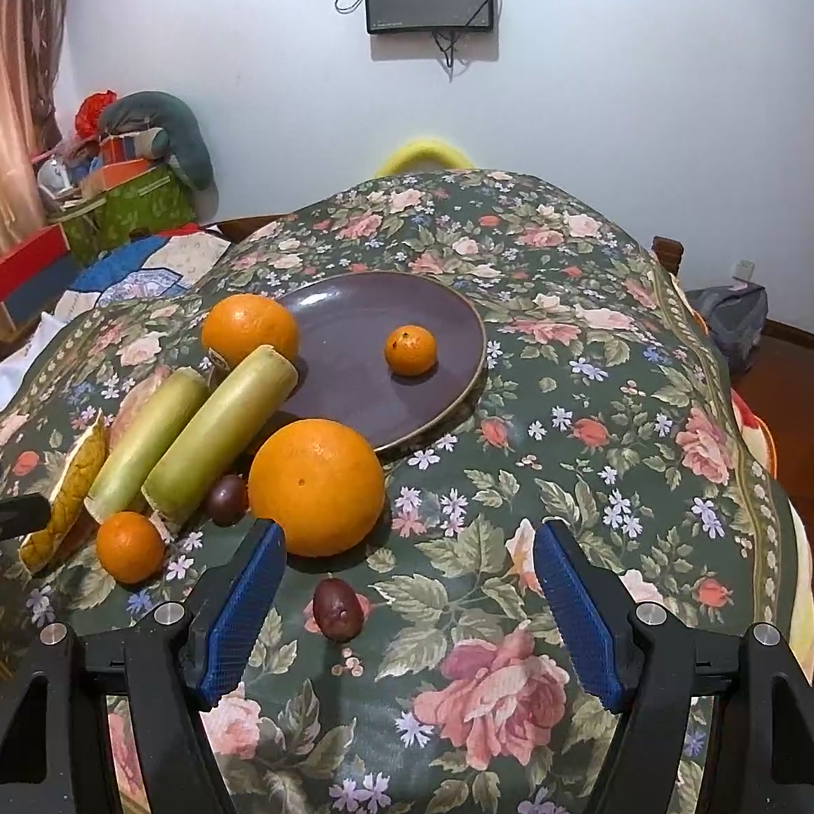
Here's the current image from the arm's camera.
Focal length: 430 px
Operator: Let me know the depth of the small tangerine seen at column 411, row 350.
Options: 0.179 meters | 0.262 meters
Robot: 0.262 meters
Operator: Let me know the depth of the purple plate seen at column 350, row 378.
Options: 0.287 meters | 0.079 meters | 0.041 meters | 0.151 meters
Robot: 0.287 meters
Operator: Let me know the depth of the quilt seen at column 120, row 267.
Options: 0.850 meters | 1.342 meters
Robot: 0.850 meters
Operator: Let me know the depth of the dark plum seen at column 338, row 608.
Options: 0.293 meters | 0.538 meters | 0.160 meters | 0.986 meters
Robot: 0.160 meters
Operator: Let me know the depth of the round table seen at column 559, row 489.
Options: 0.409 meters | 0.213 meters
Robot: 0.213 meters
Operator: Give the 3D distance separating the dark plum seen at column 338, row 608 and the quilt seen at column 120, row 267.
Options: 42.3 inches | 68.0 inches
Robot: 42.3 inches
